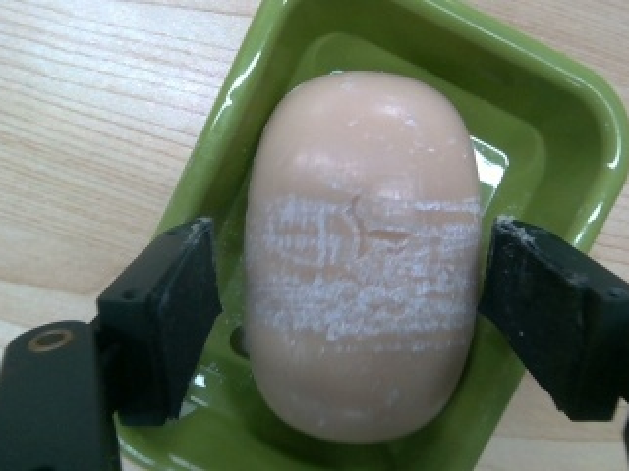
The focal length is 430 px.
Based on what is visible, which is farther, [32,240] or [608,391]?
[32,240]

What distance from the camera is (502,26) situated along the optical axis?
9.1 centimetres

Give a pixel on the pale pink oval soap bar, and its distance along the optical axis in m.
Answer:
(364,256), 0.076 m

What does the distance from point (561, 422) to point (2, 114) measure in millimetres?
197

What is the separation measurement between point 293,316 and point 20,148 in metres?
0.105

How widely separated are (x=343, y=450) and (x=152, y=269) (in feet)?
0.257

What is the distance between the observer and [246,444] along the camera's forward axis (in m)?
0.111

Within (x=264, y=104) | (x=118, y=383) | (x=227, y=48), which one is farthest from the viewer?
(x=227, y=48)

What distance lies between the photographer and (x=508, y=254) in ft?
0.278

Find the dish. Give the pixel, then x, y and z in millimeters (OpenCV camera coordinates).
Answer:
(539,108), at (57, -32, 105)

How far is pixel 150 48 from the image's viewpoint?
125mm

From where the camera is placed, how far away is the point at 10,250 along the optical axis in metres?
0.131

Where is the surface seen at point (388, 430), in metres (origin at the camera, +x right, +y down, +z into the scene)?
(0.014, 0.037, 0.081)

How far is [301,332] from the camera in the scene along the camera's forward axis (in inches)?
3.12

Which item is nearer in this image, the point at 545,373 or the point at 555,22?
the point at 545,373

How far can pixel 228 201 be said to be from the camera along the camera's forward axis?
10.2 centimetres

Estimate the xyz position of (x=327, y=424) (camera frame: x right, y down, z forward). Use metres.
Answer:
(0.002, 0.036, 0.080)

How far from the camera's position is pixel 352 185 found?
7.4 cm
